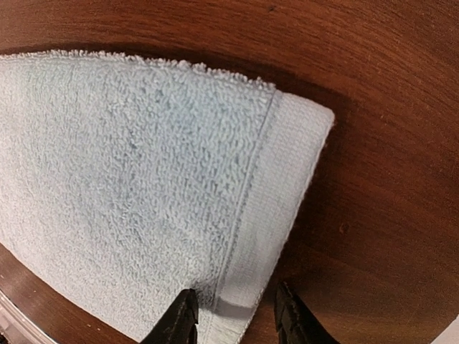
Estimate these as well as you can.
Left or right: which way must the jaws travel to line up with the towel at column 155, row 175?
Left.
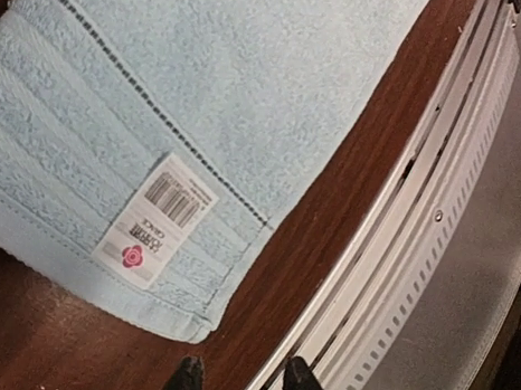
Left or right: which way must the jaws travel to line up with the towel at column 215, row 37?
Left.
